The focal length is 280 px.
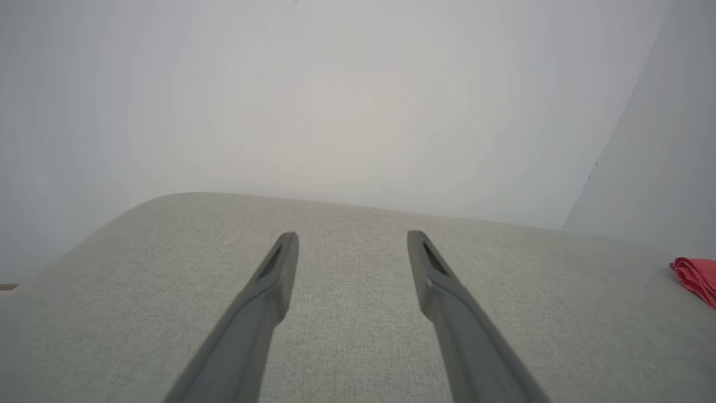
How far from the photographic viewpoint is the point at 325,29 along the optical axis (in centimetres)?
52.1

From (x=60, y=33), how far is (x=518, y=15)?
899 millimetres

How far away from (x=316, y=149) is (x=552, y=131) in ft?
1.847

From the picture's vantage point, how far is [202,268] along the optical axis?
0.304 meters

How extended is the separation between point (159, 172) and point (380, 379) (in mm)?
684

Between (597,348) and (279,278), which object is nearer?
(279,278)

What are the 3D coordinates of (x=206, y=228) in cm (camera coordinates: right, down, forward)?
(-21.3, 5.0, 38.0)

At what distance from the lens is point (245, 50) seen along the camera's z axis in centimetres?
53.5

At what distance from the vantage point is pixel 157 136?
609 millimetres

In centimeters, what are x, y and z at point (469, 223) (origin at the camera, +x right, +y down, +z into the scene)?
(20.0, 5.6, 49.5)

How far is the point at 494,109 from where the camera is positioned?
0.617m

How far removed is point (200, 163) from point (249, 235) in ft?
1.223

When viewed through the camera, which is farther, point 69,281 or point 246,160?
point 246,160

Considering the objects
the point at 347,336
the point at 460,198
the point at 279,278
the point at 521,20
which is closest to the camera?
the point at 279,278

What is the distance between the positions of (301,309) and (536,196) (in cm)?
70.1

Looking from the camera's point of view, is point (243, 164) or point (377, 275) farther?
point (243, 164)

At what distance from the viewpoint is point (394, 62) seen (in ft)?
1.840

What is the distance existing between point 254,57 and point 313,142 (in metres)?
0.207

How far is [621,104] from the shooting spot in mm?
625

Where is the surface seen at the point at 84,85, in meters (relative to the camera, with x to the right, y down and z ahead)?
(-0.575, -0.223, 0.544)

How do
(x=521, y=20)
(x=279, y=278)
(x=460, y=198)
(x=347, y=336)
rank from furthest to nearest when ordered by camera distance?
(x=460, y=198)
(x=521, y=20)
(x=347, y=336)
(x=279, y=278)

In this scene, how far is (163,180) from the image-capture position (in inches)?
25.73

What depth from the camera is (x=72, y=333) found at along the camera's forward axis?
0.219 meters
